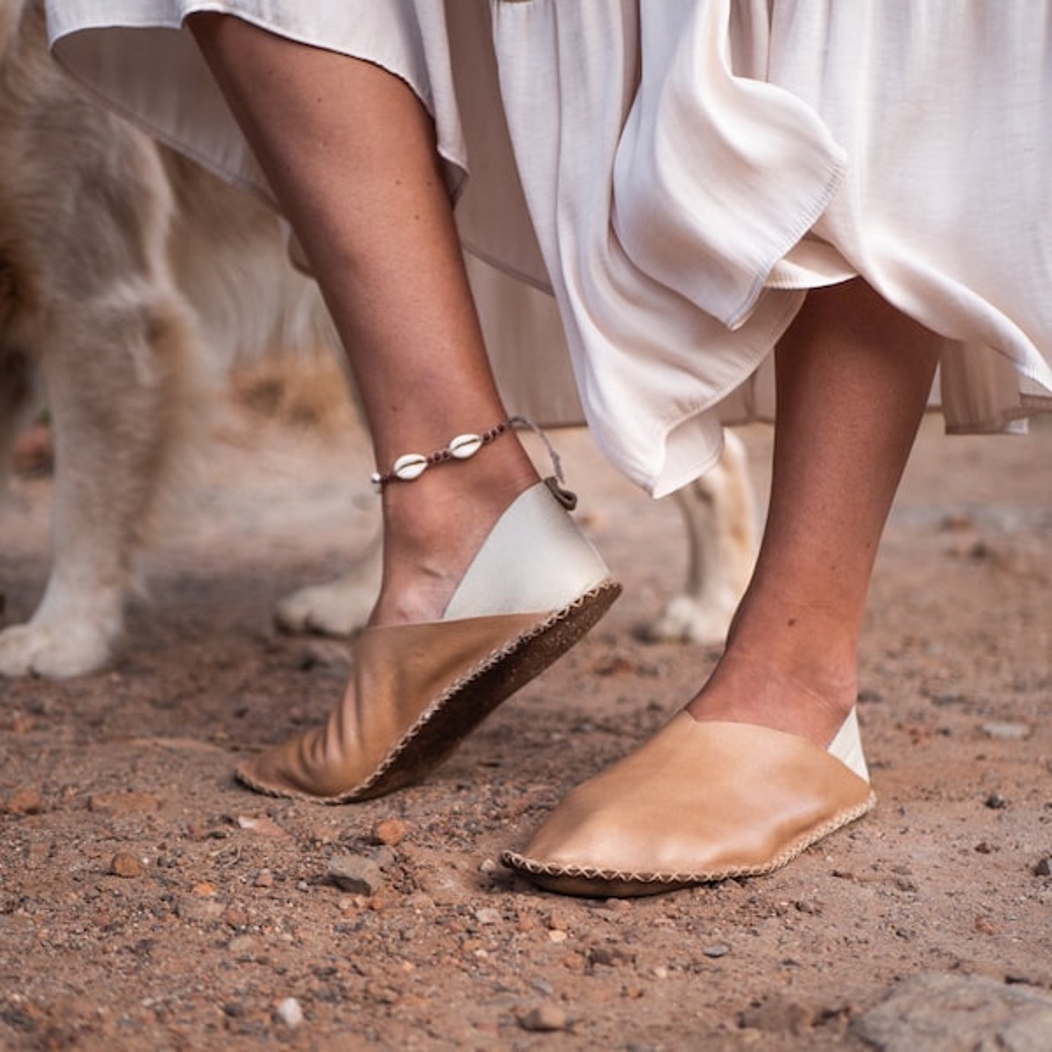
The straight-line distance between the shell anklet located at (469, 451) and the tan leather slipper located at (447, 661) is 10.3 cm.
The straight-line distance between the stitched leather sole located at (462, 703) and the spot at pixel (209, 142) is 37.3 cm.
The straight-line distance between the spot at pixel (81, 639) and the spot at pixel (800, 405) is 68.4 cm.
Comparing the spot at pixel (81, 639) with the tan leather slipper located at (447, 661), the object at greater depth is the spot at pixel (81, 639).
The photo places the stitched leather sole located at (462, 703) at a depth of 112.5 cm.
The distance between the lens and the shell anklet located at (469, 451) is 112.2 cm.
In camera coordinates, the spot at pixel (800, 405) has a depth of 109.0 cm.
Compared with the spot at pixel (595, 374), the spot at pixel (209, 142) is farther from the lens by 21.5 cm.
